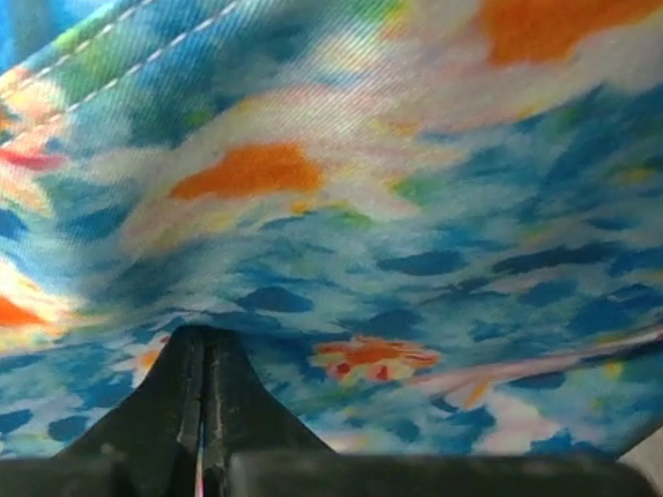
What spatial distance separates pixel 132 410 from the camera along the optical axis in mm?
95

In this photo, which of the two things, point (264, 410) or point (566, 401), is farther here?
point (566, 401)

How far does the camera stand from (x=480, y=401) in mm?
164

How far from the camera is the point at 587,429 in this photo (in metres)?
0.16

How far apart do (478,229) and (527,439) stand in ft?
0.26

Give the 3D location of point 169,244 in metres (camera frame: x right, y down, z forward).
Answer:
(-0.024, -0.001, 0.105)

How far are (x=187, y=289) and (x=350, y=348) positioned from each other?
38 mm

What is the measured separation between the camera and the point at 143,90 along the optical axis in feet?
0.25

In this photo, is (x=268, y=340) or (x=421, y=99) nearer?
(x=421, y=99)

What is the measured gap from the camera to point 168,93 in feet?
0.26

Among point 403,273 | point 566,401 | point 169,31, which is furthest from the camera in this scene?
point 566,401

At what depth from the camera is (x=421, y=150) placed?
9.2 centimetres

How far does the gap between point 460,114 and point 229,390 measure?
0.05 m

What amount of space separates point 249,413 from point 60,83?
0.162 feet

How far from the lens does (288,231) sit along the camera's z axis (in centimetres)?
10.6

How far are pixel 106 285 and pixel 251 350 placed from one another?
3.7cm

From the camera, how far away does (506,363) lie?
15.2 cm

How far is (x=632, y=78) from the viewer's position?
0.09 meters

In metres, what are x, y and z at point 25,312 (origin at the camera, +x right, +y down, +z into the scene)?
(-0.050, 0.011, 0.111)

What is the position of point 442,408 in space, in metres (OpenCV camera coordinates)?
(0.024, 0.036, 0.164)

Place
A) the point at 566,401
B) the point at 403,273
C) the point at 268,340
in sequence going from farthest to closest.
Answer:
the point at 566,401
the point at 268,340
the point at 403,273

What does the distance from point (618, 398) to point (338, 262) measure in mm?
80
